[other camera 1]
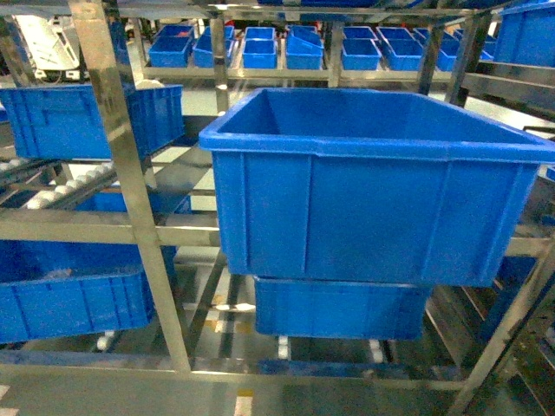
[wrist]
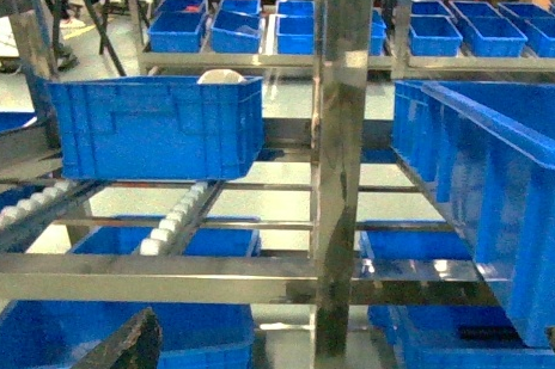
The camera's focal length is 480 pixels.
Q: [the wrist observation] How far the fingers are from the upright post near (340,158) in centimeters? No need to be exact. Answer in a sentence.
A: The upright post near (340,158) sits 35 cm from the gripper's fingertips.
